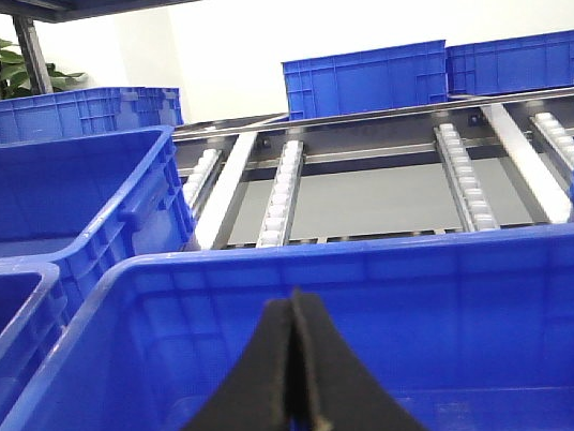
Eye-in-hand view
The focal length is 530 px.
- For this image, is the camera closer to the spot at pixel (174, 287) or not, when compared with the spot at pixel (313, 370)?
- No.
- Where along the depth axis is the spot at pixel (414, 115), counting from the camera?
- 1053 millimeters.
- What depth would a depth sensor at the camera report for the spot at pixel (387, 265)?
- 419 millimeters.
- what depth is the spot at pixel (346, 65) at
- 1415 millimeters.
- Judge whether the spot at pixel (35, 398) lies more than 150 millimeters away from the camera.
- Yes.
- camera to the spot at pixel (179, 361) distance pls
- 497 millimeters.
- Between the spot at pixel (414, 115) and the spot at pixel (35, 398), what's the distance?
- 886 millimeters.
